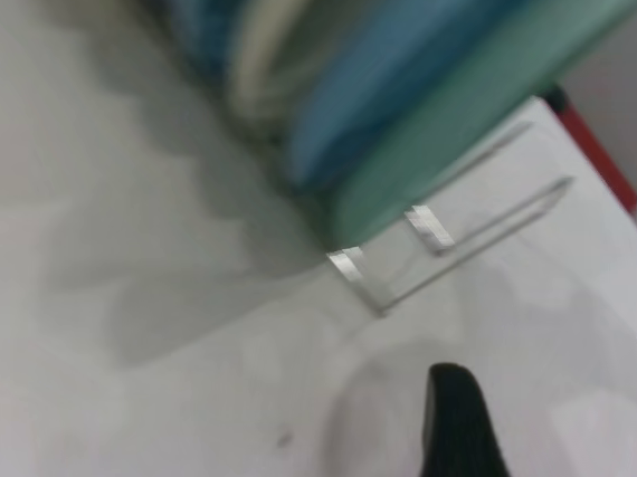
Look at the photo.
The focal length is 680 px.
depth from camera for the plate rack near <448, 244>
Answer: 44.1 cm.
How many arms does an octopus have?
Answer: Eight arms
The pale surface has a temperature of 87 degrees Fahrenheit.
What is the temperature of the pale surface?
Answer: The pale surface is at 87 degrees Fahrenheit.
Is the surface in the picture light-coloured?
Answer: Yes, it is.
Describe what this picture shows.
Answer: A blurry close-up shows blue, cream and green plate-like objects standing in a metal wire rack on a pale surface, with a black fingertip-like shape at the bottom edge.
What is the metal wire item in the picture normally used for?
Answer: Holding dishes upright
